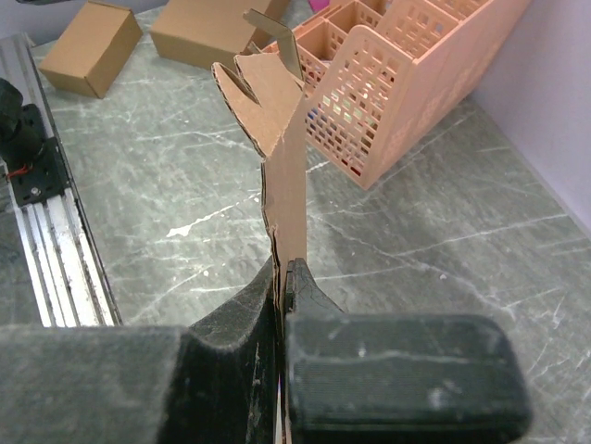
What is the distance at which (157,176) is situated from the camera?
24.17 inches

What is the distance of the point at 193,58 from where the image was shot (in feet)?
2.273

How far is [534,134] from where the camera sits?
613 mm

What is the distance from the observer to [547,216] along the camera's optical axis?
59.5 centimetres

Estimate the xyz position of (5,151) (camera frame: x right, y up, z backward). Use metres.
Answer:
(-0.450, 0.109, -0.566)

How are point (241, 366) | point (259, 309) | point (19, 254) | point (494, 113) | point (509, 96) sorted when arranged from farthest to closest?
point (494, 113) > point (509, 96) > point (19, 254) > point (259, 309) > point (241, 366)

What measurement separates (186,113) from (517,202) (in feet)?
1.969

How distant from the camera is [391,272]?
55.4 centimetres

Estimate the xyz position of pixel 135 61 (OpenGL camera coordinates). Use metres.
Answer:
(-0.314, 0.315, -0.713)

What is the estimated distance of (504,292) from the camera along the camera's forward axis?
544 mm

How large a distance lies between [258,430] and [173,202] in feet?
1.838

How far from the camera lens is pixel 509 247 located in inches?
22.53

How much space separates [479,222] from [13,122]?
73.1 centimetres

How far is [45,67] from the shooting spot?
25.13 inches

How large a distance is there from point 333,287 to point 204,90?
17.27 inches

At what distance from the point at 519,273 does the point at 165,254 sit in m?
0.548

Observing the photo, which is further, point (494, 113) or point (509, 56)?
point (494, 113)

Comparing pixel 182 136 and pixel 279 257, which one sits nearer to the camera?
pixel 279 257

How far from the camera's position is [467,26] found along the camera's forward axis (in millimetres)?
390

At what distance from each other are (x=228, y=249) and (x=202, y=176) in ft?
0.458

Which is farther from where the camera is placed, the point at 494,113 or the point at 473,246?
the point at 494,113

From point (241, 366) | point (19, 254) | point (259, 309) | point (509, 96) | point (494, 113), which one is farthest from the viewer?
point (494, 113)

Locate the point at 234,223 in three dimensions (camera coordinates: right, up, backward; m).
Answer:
(-0.096, -0.003, -0.582)
